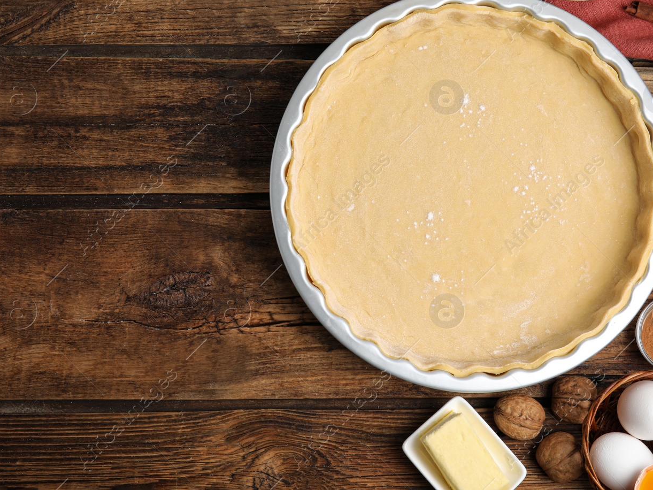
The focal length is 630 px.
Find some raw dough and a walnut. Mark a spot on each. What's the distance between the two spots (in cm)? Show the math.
Raw dough: pixel (472, 190), depth ≈ 48.0 cm
Walnut: pixel (519, 416), depth ≈ 50.0 cm
Offset in the image plane ≈ 18.3 cm
Depth offset = 50.0 - 48.0 = 2.0 cm
Straight-line distance = √(offset in the image plane² + depth offset²) = √(18.3² + 2.0²) = 18.4 cm
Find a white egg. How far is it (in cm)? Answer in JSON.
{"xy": [647, 411], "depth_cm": 47.7}
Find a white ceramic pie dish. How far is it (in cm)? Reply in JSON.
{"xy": [372, 348], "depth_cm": 46.4}
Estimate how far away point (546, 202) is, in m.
0.476
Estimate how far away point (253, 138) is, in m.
0.528
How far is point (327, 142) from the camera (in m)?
0.482
